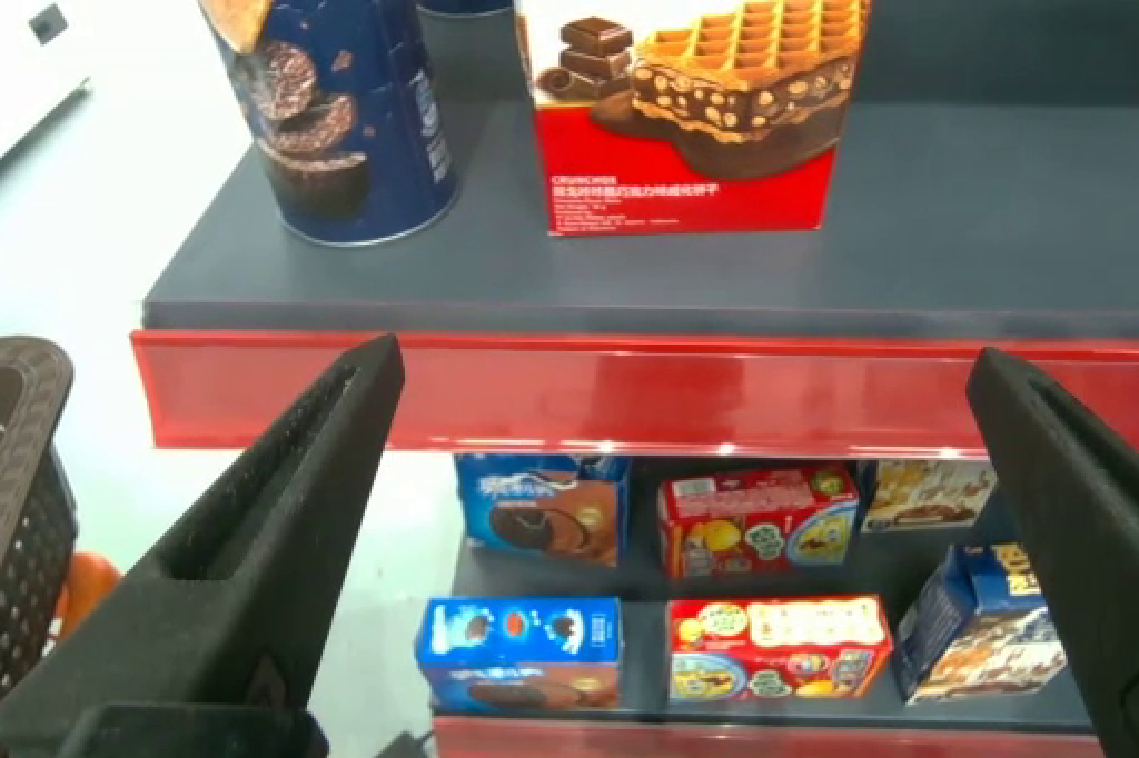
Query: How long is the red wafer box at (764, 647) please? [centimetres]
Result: 14.7
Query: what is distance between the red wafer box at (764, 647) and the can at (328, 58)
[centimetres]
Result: 42.6
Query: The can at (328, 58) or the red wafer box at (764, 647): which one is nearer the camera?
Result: can
